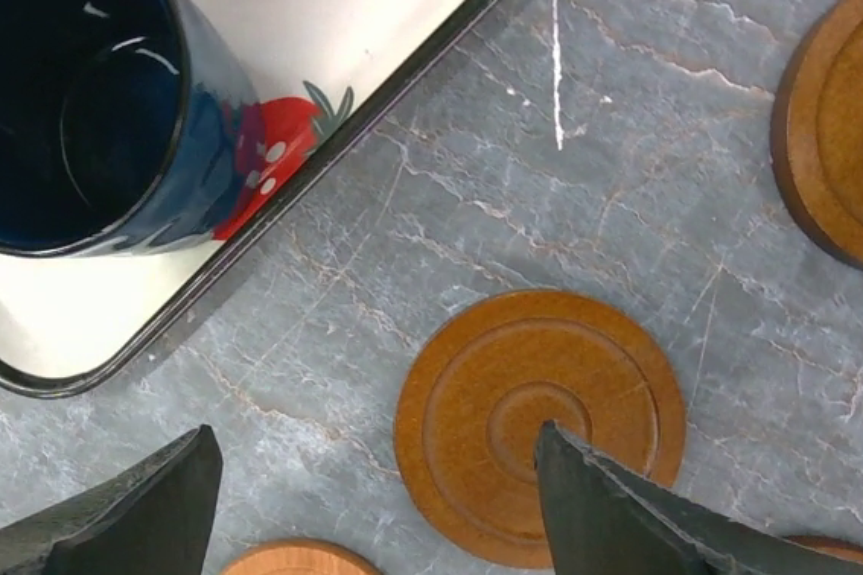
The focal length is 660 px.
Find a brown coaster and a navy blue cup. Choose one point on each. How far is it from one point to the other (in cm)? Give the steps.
Brown coaster: at (541, 358), depth ~ 24.8 cm
Navy blue cup: at (57, 114), depth ~ 24.2 cm
Gap across the image ~ 20.2 cm
Depth gap = 24.8 - 24.2 = 0.6 cm
Distance = sqrt(gap across the image**2 + depth gap**2) = sqrt(20.2**2 + 0.6**2) = 20.2 cm
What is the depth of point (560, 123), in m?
0.243
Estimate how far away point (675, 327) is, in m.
0.251
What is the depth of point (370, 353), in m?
0.263
